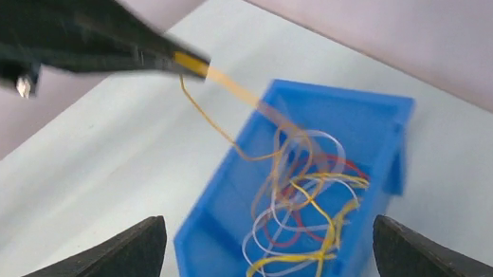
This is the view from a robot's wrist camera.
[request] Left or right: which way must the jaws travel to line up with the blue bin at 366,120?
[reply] right
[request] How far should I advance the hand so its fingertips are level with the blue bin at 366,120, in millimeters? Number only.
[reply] 202
